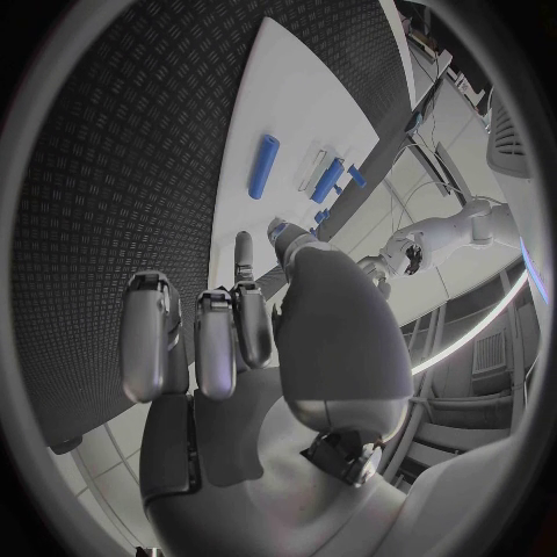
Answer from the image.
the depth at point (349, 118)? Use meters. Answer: about 0.153 meters
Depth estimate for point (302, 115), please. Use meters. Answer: about 0.112 meters
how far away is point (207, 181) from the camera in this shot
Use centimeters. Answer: about 11.0 centimeters
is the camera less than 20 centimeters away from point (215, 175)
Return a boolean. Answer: true
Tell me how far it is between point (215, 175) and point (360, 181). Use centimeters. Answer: about 27.7 centimeters
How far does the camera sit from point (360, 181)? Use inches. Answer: about 10.3 inches
